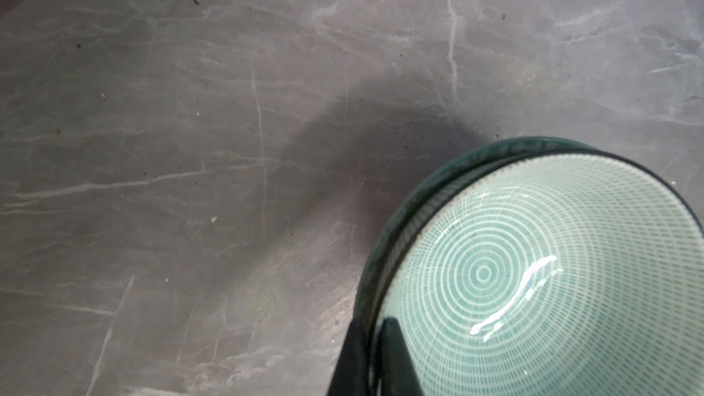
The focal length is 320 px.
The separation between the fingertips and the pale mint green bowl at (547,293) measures eight centimetres.
